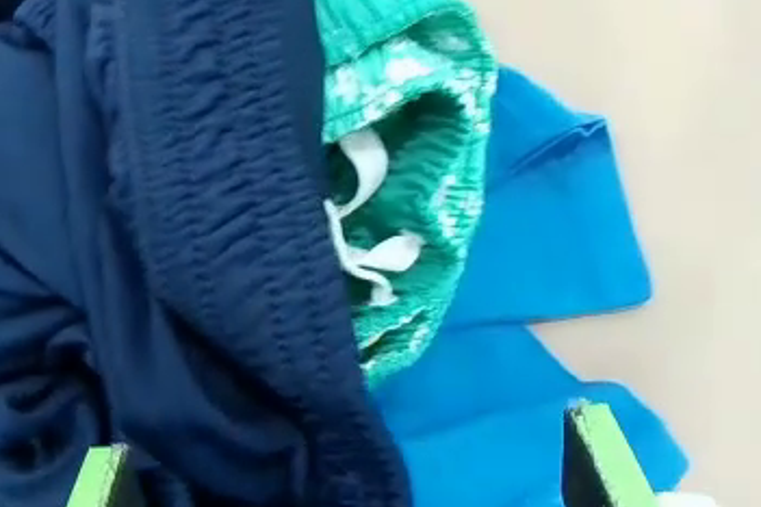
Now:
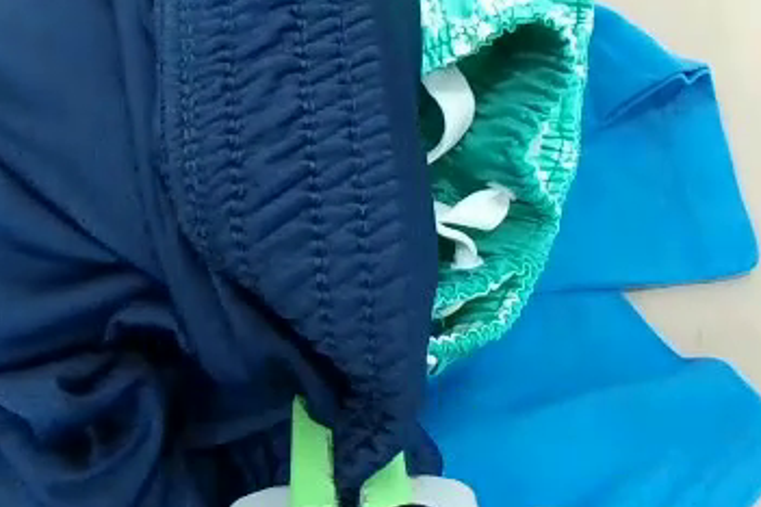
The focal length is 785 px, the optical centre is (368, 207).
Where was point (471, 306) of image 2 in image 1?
[386, 338]
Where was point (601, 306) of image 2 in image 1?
[506, 337]
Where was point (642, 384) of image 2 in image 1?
[546, 406]
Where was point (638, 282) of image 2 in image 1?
[540, 315]
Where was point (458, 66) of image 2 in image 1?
[372, 127]
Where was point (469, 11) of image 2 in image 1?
[378, 81]
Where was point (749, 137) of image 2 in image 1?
[645, 181]
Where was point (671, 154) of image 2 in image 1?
[570, 199]
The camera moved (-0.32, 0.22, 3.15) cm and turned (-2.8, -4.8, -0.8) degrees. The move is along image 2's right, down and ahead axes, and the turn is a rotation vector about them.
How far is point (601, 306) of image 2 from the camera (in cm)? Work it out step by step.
Match in image 1: (506, 337)
Lens distortion: too large to triangulate
Depth by eye ≈ 26.8 cm
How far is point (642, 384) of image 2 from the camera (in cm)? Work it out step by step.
Match in image 1: (546, 406)
Lens distortion: too large to triangulate
Depth by eye ≈ 25.2 cm
